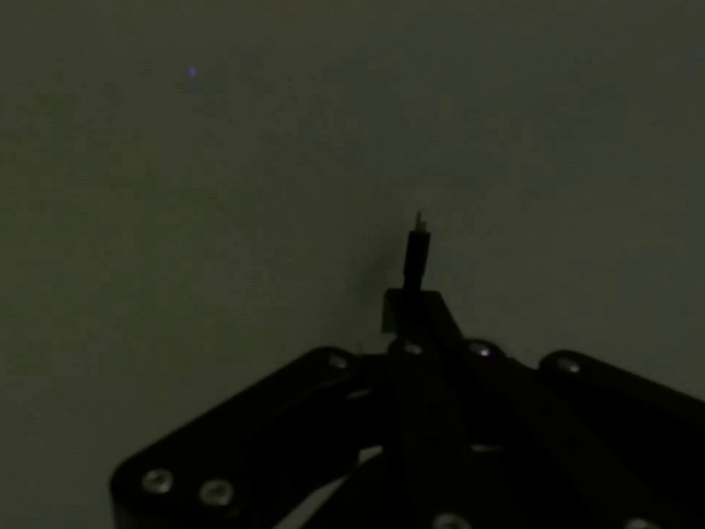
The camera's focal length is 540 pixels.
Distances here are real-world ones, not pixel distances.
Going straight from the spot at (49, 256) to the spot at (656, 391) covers 18 centimeters.
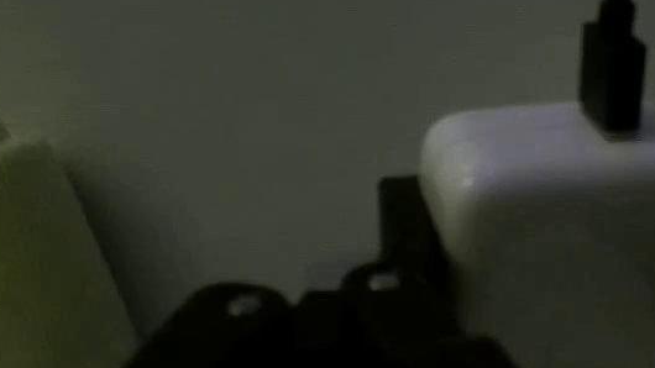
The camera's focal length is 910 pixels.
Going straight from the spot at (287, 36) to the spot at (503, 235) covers 10 centimeters.
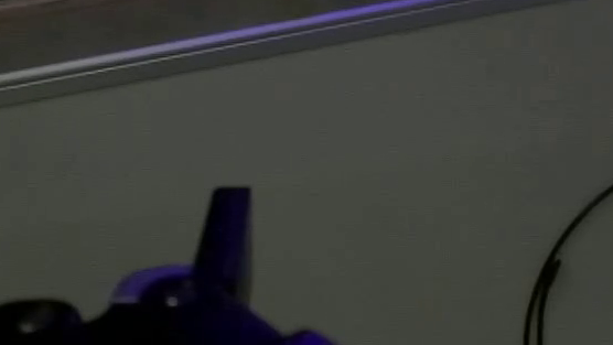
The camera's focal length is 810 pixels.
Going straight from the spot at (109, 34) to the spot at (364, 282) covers 24 centimeters.
